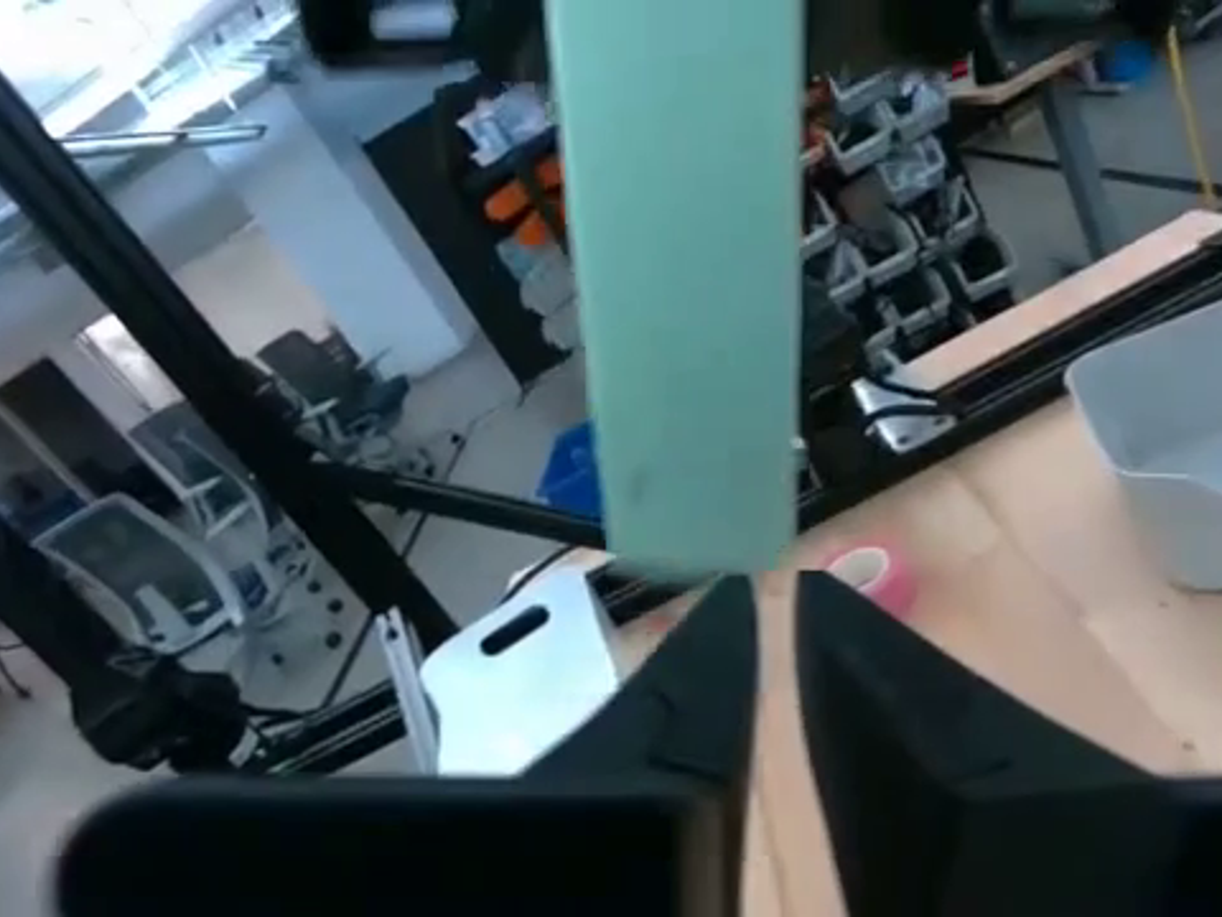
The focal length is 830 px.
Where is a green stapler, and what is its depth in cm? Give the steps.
Location: (675, 281)
Opposite edges: (579, 289), (800, 289)
Size in the image = 800 − 579 = 221 px
Physical size ≈ 2.9 cm
Distance = focal length × physical size / size in the image = 830 × 2.9 / 221 = 10.9 cm
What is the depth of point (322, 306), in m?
4.843
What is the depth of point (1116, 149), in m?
3.484
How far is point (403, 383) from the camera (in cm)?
491.9
